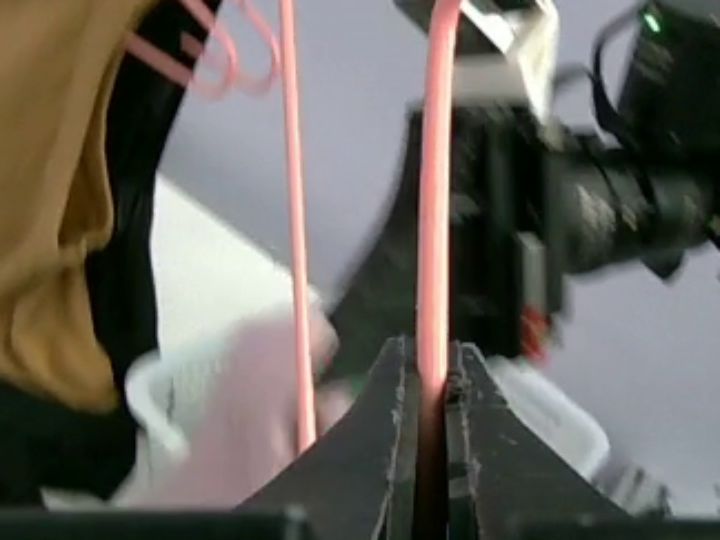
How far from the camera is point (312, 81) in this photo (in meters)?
0.99

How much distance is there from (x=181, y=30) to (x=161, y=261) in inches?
15.84

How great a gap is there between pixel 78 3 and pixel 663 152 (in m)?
0.34

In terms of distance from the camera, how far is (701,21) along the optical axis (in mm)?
322

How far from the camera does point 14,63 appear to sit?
536mm

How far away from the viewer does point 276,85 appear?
102.5 cm

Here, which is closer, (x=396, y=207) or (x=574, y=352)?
(x=396, y=207)

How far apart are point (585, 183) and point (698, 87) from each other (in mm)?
61

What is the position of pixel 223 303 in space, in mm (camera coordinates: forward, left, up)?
(871, 132, -33)

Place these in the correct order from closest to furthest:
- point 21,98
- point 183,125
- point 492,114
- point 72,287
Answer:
point 492,114, point 21,98, point 72,287, point 183,125

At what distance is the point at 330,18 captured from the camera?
96.3 centimetres

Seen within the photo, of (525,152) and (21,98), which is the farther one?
(21,98)

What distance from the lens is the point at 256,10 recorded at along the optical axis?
1006 millimetres

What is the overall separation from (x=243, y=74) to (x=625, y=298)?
51.5 centimetres

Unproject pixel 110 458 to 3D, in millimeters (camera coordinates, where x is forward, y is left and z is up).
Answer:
(631, 174, -133)

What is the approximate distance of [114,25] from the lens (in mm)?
492

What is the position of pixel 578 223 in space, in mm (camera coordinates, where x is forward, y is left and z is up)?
(332, -86, 18)

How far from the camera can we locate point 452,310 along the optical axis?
33.1cm

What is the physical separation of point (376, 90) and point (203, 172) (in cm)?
27.4

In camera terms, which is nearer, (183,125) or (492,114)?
(492,114)

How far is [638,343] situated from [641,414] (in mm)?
80

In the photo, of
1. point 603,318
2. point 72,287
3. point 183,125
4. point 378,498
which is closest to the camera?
point 378,498

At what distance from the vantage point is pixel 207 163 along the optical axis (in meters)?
1.10
